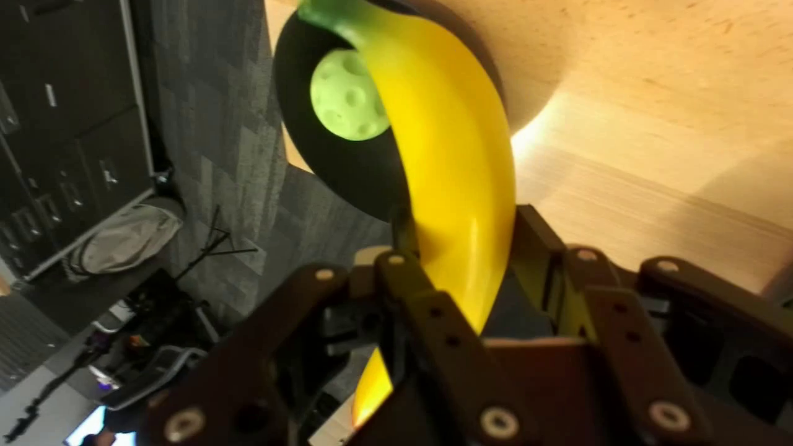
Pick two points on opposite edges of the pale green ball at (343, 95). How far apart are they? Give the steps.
Actual size ≈ 6.4 cm
Edges: (327, 54), (361, 140)
Apparent size = √((361 - 327)² + (140 - 54)²) = 92 px
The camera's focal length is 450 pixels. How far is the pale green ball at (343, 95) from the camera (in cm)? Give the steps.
Depth = focal length · actual size / apparent size = 450 · 6.4 / 92 = 31.3 cm
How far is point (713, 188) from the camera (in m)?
0.281
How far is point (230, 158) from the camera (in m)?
2.111
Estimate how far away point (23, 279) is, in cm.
187.1
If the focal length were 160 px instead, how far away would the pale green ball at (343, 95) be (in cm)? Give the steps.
Depth = focal length · actual size / apparent size = 160 · 6.4 / 92 = 11.1 cm
